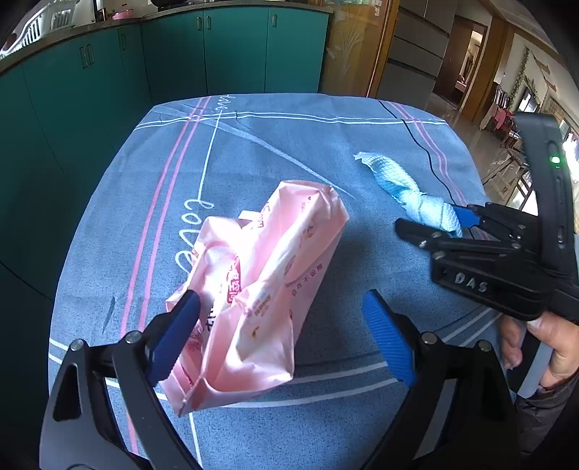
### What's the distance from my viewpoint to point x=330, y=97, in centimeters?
I'd estimate 35.4 cm.

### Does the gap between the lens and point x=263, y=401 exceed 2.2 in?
Yep.

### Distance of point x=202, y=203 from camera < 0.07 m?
Nope.

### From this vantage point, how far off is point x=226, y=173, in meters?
The camera is 0.203 m from point x=226, y=173.

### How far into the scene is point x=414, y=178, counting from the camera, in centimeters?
22.6 cm, roughly.

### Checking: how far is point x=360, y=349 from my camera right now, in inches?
It's roughly 4.7 in from the lens.

